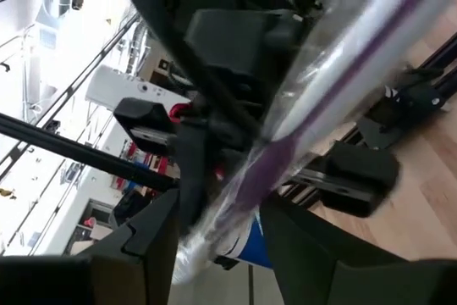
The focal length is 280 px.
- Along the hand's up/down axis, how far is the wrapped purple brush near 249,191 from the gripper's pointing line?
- 0.3 inches up.
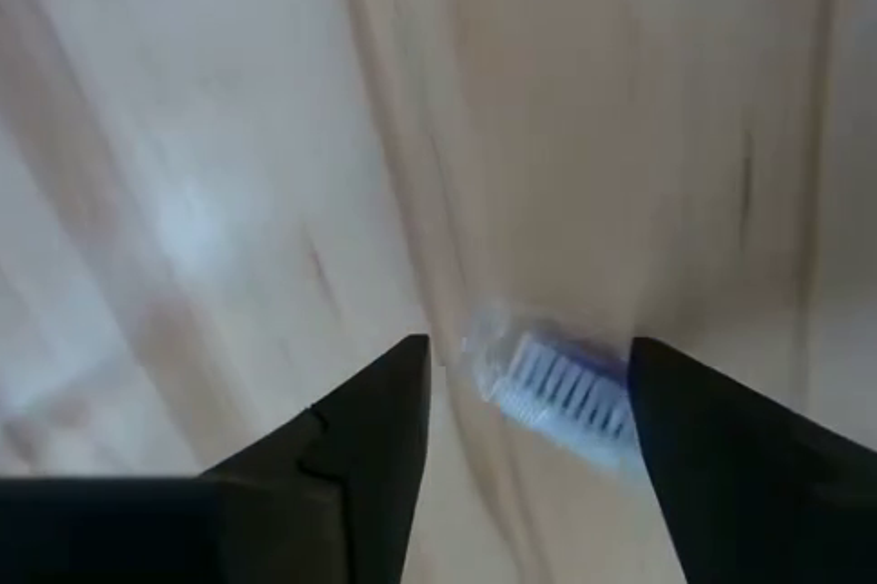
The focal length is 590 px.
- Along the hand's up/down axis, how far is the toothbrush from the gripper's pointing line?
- 0.6 inches down.
